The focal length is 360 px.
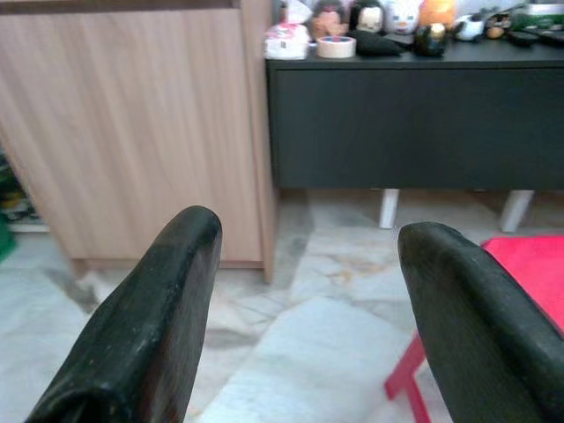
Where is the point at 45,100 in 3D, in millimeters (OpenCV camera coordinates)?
(-483, -233, 731)

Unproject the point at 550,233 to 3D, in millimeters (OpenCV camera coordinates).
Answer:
(899, 66, 1176)

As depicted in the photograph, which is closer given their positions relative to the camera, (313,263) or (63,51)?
(63,51)

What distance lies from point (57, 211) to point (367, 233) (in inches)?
35.89

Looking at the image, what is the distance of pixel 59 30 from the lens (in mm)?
648

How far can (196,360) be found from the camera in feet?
0.269

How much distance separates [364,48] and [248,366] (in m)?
0.810

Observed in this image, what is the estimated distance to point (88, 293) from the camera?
100.7 cm

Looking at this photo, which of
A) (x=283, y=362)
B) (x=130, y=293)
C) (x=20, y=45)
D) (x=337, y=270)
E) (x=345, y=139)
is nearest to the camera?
(x=130, y=293)

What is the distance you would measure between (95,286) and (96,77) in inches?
23.88

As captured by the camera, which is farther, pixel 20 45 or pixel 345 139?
pixel 345 139

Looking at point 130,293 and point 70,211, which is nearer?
point 130,293

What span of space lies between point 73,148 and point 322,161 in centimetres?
60.2

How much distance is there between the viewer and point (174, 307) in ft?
0.204

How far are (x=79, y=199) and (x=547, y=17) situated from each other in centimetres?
140.0

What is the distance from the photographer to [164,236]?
8.2 cm

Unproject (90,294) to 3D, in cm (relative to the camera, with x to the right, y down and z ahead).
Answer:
(-53.5, 23.0, 100.4)

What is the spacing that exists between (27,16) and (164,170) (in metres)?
0.362

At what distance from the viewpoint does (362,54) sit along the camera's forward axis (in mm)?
874

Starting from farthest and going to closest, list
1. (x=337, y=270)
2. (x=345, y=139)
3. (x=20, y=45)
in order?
(x=337, y=270), (x=345, y=139), (x=20, y=45)

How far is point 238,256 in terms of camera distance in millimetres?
968

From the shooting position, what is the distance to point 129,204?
881mm

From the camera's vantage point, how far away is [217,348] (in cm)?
86.6
